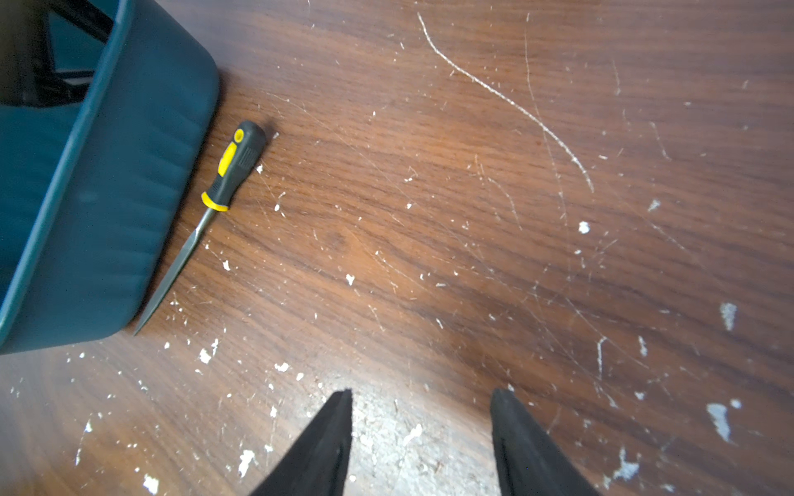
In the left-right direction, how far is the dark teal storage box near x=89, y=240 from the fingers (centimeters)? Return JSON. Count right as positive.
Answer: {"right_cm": -19.9}
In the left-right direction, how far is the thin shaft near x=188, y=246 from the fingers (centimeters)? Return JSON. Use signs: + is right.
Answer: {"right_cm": -17.1}
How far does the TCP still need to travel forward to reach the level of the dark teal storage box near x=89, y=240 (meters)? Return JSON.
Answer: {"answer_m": 0.090}
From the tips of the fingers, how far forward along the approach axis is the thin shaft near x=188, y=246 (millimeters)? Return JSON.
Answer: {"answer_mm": 126}
